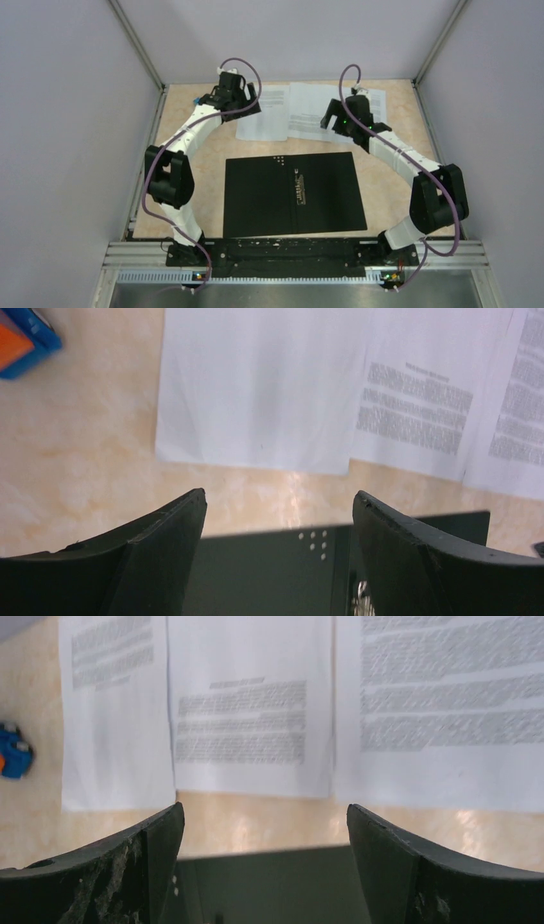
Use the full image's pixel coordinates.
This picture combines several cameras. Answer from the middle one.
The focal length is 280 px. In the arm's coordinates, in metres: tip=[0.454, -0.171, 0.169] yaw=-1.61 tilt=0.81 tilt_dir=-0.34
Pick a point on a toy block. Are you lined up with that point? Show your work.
Toy block: pixel (19, 340)
Where the gripper would land if lowered straight down: (235, 465)
Error right in the picture ≈ -0.154 m
Error up in the picture ≈ 0.097 m
Picture right, in the arm's axes = (cos(yaw), sin(yaw)) = (cos(-1.61), sin(-1.61)) = (-0.039, -0.999)
Picture up, in the arm's axes = (-sin(yaw), cos(yaw)) = (0.999, -0.039)
Move = error right × picture right + error up × picture up = -0.154 × (-0.039, -0.999) + 0.097 × (0.999, -0.039) = (0.103, 0.150) m
Goal = tip + move = (0.454, -0.171) + (0.103, 0.150) = (0.557, -0.021) m
Length of the move = √(0.103² + 0.150²) = 0.182 m
Lined up (within 0.02 m)? 0.182 ≥ 0.02, so no
